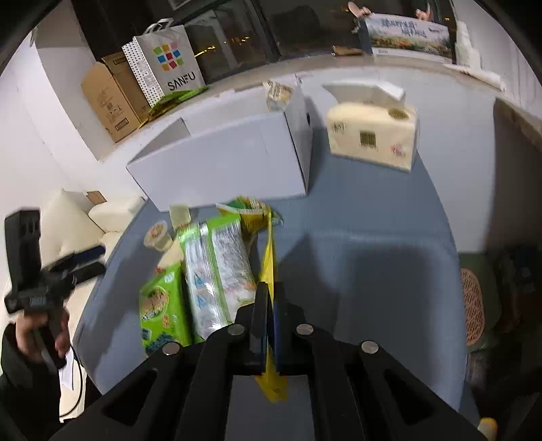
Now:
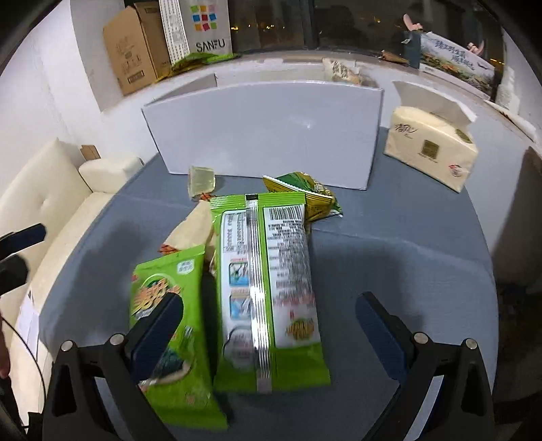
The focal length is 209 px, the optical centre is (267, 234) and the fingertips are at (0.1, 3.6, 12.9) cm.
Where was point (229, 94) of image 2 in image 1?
[185, 146]
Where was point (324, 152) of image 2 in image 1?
[260, 174]
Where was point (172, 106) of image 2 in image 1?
[147, 163]
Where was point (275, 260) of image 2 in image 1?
[222, 264]
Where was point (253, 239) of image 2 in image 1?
[206, 253]
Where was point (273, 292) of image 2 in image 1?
[223, 285]
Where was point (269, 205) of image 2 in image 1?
[215, 227]
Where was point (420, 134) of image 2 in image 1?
[354, 127]
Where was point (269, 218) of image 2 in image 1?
[215, 237]
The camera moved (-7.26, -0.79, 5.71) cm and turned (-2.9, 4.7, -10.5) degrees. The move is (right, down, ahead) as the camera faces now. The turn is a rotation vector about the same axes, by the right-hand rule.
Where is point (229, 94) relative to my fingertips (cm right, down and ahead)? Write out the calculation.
Same point in image 1: (185, 146)
Lens distortion: too large to triangulate
Depth by eye ≈ 17.1 cm
Right of the camera ≈ -3.8 cm
Down from the camera ≈ -13.9 cm
From the fingertips = (right, down, depth) − fingertips = (-3.8, -13.9, 17.1) − (0.1, 3.6, 12.9) = (-3.9, -17.5, 4.2) cm
Between the fingers? no
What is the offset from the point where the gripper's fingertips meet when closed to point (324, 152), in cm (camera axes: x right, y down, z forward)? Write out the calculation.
Same point in image 1: (260, 174)
Lens distortion: too large to triangulate
Depth by eye ≈ 19.8 cm
Right of the camera ≈ 5.9 cm
Down from the camera ≈ -8.5 cm
From the fingertips = (right, down, depth) − fingertips = (5.9, -8.5, 19.8) − (0.1, 3.6, 12.9) = (5.8, -12.1, 6.9) cm
Between the fingers? no
